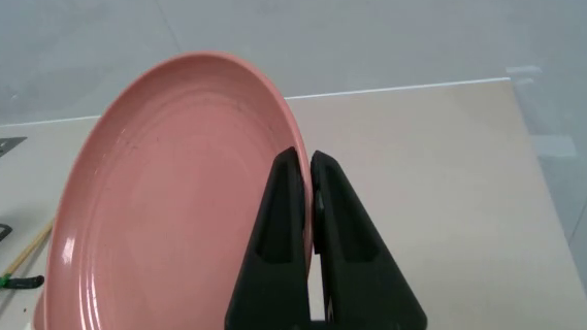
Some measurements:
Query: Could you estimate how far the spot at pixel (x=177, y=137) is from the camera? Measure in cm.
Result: 17.3 centimetres
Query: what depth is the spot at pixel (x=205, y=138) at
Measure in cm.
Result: 16.4 centimetres
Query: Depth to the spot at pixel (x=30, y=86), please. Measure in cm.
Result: 96.7 centimetres
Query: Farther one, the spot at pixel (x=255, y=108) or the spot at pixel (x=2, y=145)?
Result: the spot at pixel (x=2, y=145)
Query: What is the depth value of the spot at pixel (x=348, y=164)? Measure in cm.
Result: 50.8 centimetres
